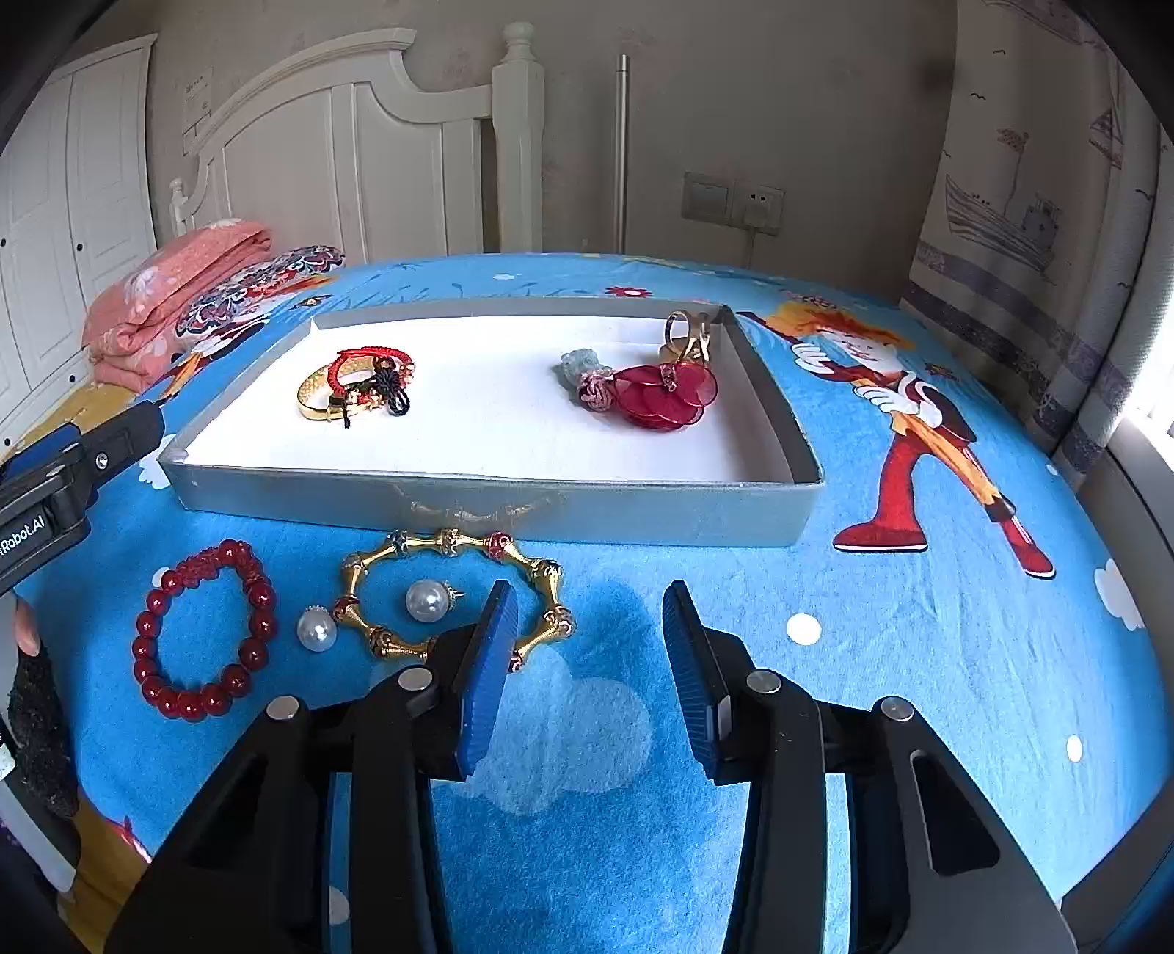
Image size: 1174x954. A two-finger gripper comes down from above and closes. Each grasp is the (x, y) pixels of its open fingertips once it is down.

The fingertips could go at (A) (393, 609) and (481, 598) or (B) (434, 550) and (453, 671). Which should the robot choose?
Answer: A

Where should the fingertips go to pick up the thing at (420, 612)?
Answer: [[393, 590], [482, 623]]

